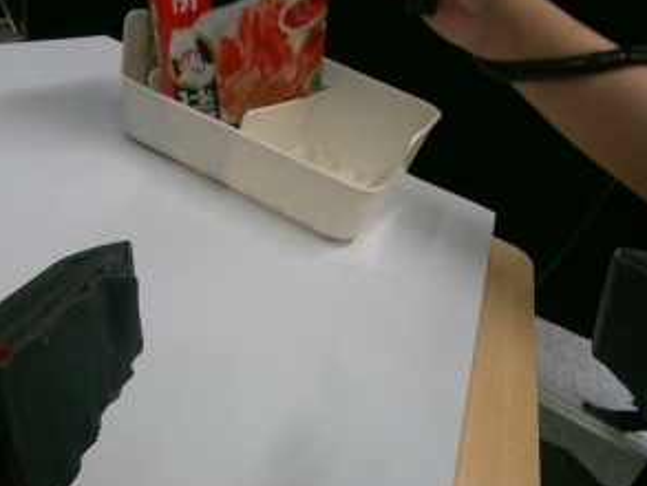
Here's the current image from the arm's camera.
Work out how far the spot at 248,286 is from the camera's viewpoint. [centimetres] 28.7 centimetres from the camera.
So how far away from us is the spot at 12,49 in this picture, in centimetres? The camera is 46.4 centimetres from the spot at 12,49.
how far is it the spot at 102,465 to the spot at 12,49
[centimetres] Roughly 45.3 centimetres in a straight line.
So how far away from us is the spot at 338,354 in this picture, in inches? Looks like 10.4 inches.
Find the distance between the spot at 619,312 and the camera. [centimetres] I'd estimate 8.3 centimetres.
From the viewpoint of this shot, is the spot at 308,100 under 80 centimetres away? yes
